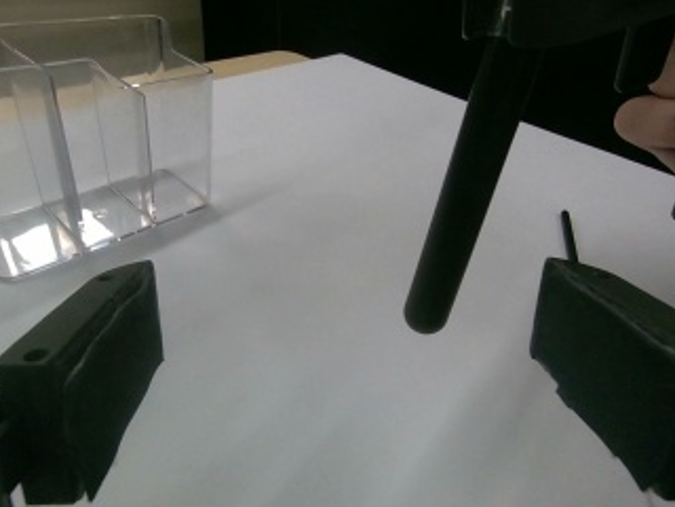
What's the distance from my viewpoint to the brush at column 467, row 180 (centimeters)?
9.8
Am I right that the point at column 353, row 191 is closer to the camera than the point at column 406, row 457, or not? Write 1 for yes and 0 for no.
0
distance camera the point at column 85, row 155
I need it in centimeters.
20.4
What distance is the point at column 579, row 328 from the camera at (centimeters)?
8.6
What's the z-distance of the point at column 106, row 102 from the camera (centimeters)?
19.8
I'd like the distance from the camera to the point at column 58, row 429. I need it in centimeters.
5.9
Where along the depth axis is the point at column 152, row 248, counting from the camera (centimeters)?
24.8
